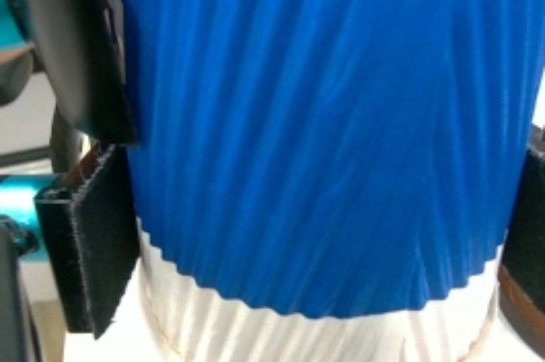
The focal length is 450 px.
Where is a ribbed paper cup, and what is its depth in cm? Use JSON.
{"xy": [338, 38], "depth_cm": 5.6}
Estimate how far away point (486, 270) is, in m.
0.083
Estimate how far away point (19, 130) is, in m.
1.572
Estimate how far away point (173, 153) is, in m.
0.071
